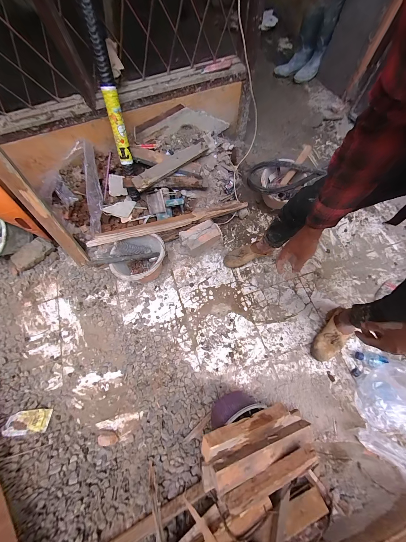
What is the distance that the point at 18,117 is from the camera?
948 millimetres

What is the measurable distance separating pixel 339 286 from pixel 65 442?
4.689ft

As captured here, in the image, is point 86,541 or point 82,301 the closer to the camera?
point 86,541

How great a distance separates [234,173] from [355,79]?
3.524ft

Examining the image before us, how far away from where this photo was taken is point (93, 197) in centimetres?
108.8

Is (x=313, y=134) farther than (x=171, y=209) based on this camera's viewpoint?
Yes

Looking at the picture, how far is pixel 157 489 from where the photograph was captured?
0.68 meters

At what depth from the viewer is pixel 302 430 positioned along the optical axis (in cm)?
72.0

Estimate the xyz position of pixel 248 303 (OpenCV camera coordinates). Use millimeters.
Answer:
(227, 164, 1003)

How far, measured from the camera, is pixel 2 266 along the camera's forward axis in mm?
1161

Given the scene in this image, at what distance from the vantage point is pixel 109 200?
3.758 ft

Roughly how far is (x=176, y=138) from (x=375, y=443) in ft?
5.45

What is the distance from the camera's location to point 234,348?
92.5 cm

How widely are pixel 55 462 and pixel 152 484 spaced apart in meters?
0.42

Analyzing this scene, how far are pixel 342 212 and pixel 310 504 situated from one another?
0.91 m

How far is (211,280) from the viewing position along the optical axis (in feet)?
3.47

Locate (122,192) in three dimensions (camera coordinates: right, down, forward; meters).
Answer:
(-0.456, -0.447, 1.133)

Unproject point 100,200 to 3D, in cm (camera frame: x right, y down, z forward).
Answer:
(-56.5, -38.8, 109.5)

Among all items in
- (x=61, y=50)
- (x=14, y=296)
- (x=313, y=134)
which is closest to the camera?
(x=61, y=50)

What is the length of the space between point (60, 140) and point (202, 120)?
75.0cm

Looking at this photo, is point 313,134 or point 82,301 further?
point 313,134

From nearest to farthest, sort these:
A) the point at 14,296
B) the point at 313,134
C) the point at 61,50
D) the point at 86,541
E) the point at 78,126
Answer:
the point at 86,541
the point at 61,50
the point at 78,126
the point at 14,296
the point at 313,134

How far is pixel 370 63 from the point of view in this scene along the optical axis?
1.24 metres
